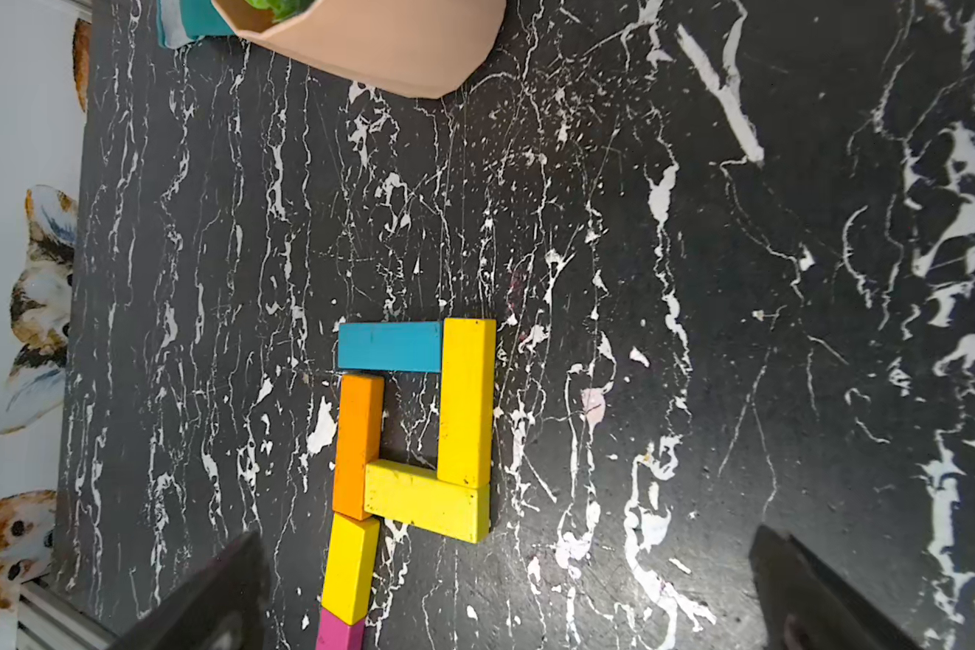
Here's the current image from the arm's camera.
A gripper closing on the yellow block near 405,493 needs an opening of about 3.3 centimeters.
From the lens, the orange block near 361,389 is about 33.6 centimeters away.
